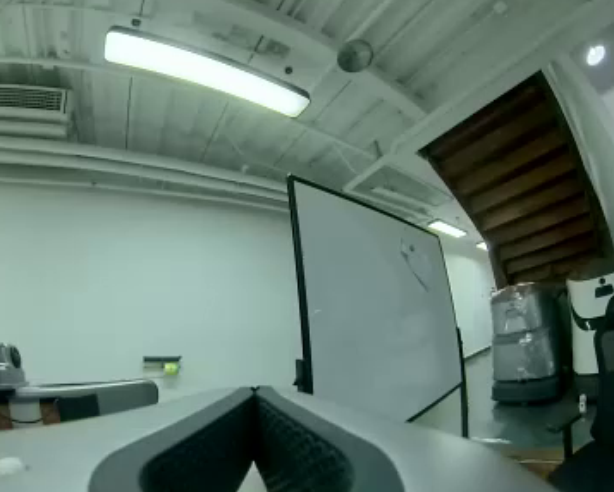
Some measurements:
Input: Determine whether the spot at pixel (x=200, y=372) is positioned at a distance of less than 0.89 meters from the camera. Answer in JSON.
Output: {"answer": false}
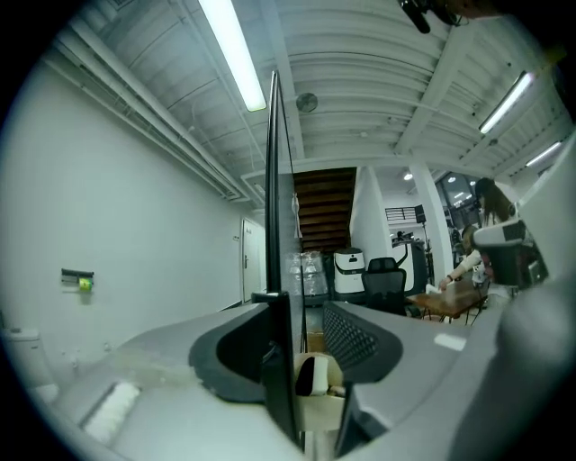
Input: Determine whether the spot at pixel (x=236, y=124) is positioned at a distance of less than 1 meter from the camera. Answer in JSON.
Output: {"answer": false}
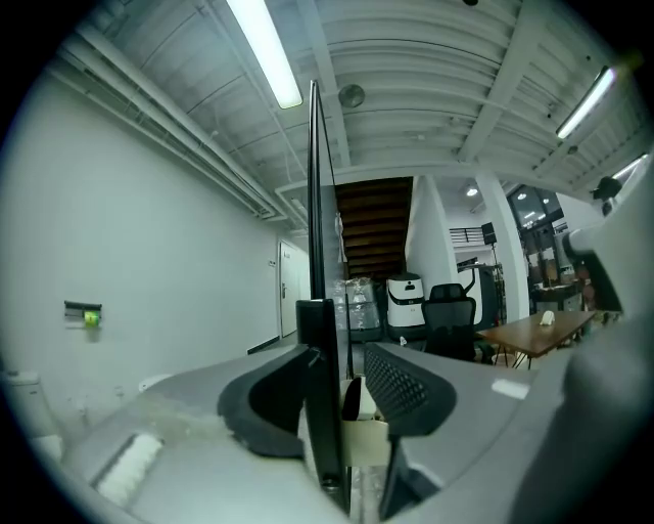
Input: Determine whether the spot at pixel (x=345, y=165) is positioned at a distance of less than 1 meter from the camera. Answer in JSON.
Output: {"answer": false}
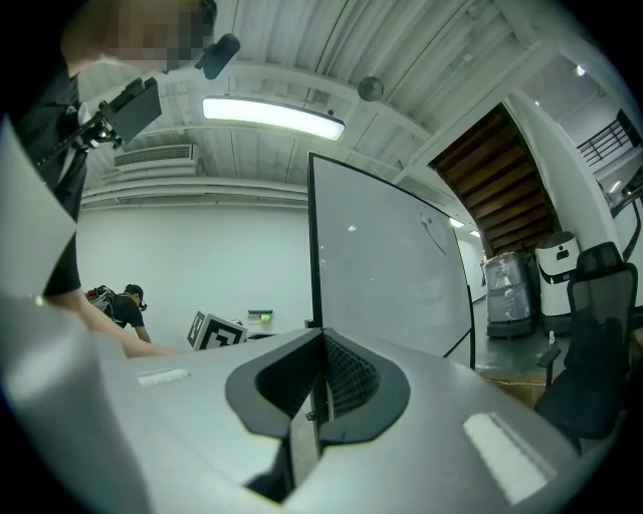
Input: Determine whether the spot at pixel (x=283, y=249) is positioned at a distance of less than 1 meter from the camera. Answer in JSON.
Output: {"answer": false}
